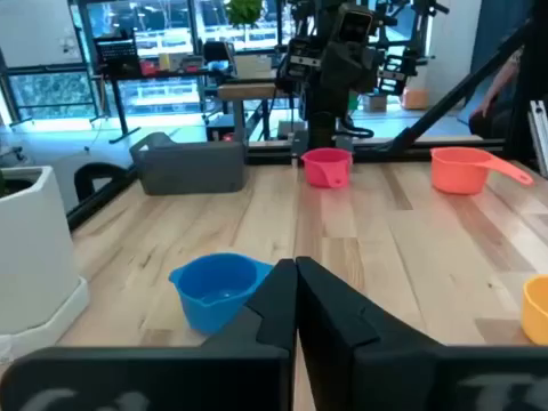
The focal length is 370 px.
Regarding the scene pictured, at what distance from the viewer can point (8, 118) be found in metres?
4.109

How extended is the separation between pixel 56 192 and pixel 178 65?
3.817 metres

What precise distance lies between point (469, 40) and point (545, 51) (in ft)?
11.415

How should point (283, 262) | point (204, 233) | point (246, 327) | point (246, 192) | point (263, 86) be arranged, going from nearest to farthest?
point (246, 327) < point (283, 262) < point (204, 233) < point (246, 192) < point (263, 86)

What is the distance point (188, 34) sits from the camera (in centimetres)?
382.1

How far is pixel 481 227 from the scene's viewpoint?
0.478 m

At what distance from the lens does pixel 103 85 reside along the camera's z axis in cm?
404.5

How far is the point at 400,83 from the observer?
0.579m

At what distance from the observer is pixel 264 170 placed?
75.6 centimetres

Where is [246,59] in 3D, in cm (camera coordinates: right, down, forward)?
(-18.2, -92.8, 235.5)

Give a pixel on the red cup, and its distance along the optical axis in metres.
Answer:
(324,167), 0.610 metres

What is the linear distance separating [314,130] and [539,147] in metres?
0.379

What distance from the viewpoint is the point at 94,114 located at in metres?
4.181

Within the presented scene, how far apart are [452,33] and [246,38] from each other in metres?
2.000

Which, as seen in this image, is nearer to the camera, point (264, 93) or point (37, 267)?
point (37, 267)

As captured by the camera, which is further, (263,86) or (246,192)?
(263,86)

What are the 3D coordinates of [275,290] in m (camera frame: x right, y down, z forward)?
(0.000, 0.019, 0.081)

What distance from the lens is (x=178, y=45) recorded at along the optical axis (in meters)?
3.850
